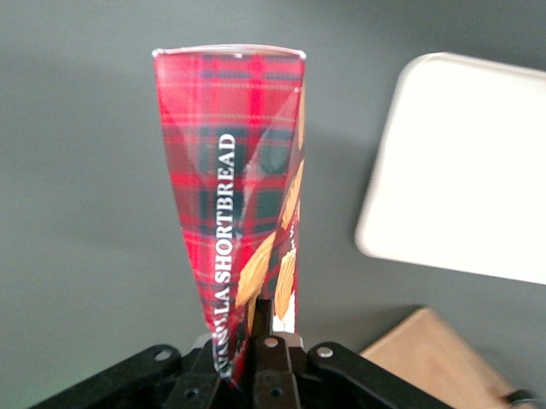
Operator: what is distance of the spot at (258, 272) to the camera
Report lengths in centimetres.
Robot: 10.7 centimetres
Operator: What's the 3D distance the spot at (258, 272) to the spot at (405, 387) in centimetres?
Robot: 5.3 centimetres
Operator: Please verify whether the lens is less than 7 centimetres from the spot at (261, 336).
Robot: no
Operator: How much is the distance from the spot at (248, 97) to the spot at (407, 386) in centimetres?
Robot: 9.0 centimetres
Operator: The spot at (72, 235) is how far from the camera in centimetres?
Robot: 47.9 centimetres
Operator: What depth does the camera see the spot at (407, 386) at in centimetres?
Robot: 9.2 centimetres
